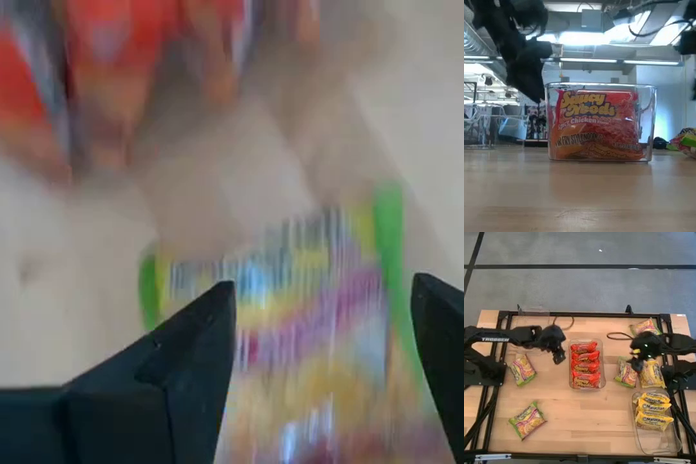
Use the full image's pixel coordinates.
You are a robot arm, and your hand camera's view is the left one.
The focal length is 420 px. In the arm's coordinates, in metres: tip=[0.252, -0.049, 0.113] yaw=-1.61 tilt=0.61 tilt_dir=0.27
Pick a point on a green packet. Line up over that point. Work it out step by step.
Green packet: pixel (292, 329)
Going straight down, the gripper lands at: (335, 309)
Error right in the image ≈ -0.017 m
Error up in the image ≈ -0.008 m
Image right, in the arm's axes = (cos(yaw), sin(yaw)) = (cos(-1.61), sin(-1.61)) = (-0.039, -0.999)
Image up, in the arm's axes = (-sin(yaw), cos(yaw)) = (0.999, -0.039)
Move = error right × image right + error up × image up = -0.017 × (-0.039, -0.999) + (-0.008) × (0.999, -0.039) = (-0.007, 0.017) m
Target = tip + move = (0.252, -0.049) + (-0.007, 0.017) = (0.245, -0.032) m
Length of the move = √((-0.007)² + 0.017²) = 0.018 m
Lined up before moving (within 0.02 m)? 0.018 < 0.02, so yes
